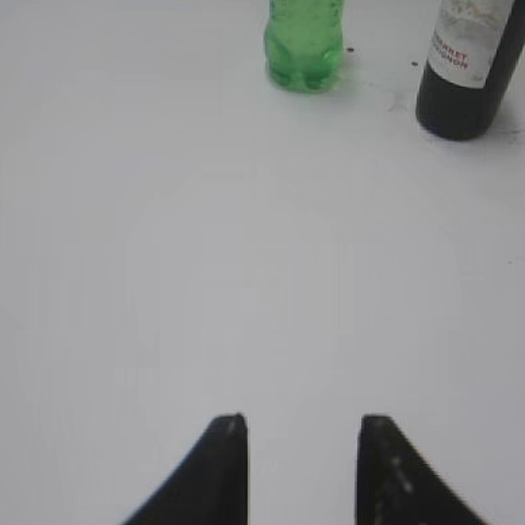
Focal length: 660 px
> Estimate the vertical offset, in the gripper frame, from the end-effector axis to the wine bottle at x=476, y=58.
Move 6.1 cm up.
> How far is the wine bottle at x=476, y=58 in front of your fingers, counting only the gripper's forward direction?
35.4 cm along the approach axis.
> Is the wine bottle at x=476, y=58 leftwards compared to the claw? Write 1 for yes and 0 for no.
0
